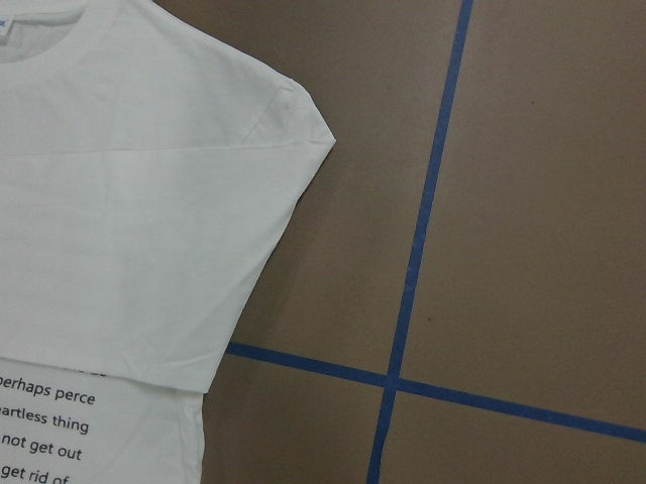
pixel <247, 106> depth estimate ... 41.2 centimeters.
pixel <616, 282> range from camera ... 39.5 centimeters.
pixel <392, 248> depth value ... 39.6 centimeters.
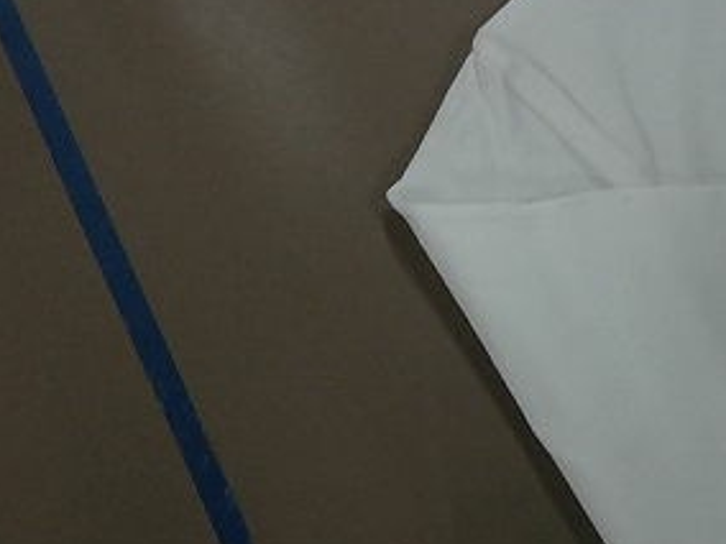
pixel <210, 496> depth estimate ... 40.8 centimeters.
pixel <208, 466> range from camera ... 41.1 centimeters.
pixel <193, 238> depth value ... 43.1 centimeters.
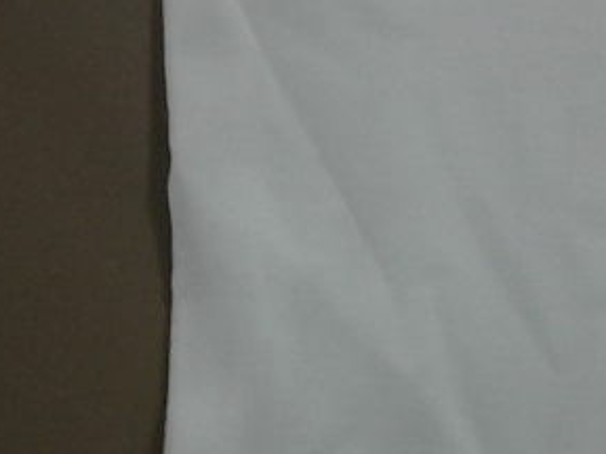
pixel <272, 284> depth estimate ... 17.0 centimeters.
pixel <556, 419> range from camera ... 17.9 centimeters.
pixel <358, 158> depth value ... 17.7 centimeters.
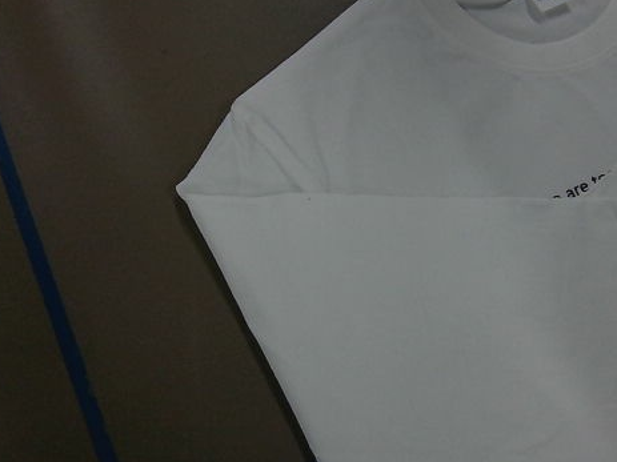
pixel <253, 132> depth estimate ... 41.3 centimeters.
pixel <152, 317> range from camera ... 38.5 centimeters.
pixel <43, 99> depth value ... 41.3 centimeters.
